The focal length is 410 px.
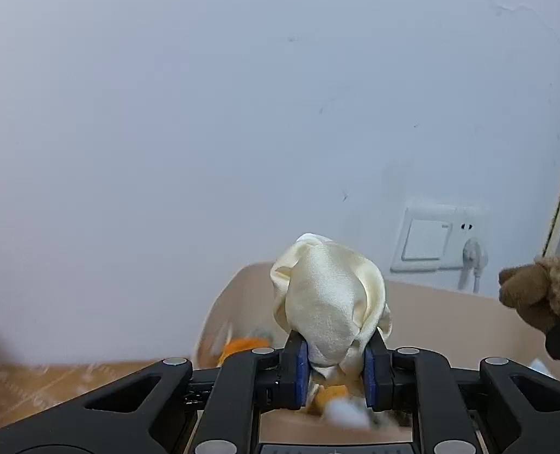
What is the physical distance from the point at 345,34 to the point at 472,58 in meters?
0.19

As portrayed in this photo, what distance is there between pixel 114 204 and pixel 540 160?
2.017 ft

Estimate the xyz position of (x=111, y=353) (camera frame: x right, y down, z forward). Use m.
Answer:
(-0.175, 0.127, 0.375)

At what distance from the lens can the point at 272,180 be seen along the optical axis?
0.39 m

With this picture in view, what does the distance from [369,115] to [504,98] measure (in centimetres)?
23.2

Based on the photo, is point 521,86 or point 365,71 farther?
point 521,86

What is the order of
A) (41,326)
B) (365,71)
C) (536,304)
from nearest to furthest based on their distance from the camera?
(536,304) → (41,326) → (365,71)

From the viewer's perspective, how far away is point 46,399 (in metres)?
0.30

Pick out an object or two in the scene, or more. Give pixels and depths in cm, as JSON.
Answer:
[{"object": "floral cloth", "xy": [60, 377], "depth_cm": 33.4}, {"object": "beige tub", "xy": [440, 314], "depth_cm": 37.9}, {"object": "cream satin scrunchie", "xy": [328, 301], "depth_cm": 12.2}]

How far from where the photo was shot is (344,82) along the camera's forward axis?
38.0cm

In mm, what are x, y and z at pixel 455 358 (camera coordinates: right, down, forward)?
(185, 141, 388)

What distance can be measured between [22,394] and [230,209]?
27.1cm

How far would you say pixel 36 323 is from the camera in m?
0.33

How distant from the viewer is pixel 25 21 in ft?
0.81

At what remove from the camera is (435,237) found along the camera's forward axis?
1.633ft

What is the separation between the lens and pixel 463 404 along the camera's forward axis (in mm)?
71

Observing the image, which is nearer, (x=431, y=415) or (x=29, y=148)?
(x=431, y=415)

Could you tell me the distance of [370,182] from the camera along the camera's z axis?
43.4 cm
